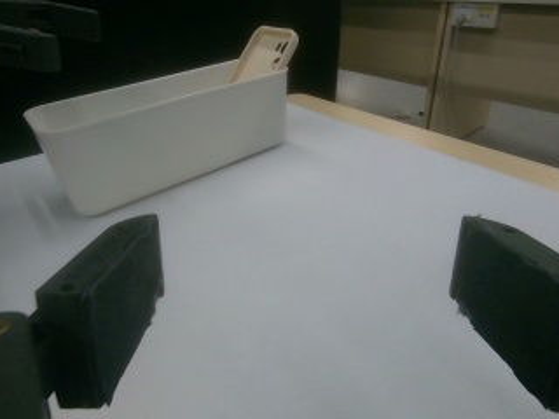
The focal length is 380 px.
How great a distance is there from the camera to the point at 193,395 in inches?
8.48

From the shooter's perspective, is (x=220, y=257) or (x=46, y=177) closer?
(x=220, y=257)

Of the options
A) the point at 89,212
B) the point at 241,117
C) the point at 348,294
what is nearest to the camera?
the point at 348,294

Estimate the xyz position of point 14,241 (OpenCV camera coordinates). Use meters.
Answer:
(-0.248, 0.030, 0.348)

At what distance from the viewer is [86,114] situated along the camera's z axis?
415 mm

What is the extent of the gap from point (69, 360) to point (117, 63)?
0.911 meters

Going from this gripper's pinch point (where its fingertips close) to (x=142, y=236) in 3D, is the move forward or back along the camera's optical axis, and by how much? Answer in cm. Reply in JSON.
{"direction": "back", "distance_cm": 2.9}

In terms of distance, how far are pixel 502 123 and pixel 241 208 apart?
2231 millimetres

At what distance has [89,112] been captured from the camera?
1.370 feet

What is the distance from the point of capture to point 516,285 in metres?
0.080

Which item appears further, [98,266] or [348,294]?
[348,294]

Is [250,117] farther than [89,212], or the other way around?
[250,117]

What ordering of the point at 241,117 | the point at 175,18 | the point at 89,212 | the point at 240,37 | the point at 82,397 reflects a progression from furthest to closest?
the point at 240,37 > the point at 175,18 > the point at 241,117 > the point at 89,212 > the point at 82,397

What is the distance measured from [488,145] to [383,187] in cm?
180.5

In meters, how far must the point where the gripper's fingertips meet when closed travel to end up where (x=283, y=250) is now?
0.208

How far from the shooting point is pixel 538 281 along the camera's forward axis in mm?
74

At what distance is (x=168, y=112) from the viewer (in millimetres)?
373

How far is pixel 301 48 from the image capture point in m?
1.281

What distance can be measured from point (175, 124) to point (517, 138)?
207.0cm

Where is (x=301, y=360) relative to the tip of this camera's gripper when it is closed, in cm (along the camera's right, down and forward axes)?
(0.7, 8.5, 11.7)

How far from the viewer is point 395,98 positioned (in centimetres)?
257.3

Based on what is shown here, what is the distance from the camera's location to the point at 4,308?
27.7 centimetres

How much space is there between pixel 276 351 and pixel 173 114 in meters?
0.254

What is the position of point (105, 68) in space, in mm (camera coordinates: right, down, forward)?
(-383, -310, 824)

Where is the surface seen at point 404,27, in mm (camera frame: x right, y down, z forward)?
(546, -800, 1666)

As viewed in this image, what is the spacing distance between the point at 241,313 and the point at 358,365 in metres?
0.085

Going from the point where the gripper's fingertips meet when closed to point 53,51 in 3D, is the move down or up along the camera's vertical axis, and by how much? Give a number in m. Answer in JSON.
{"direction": "up", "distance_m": 0.122}
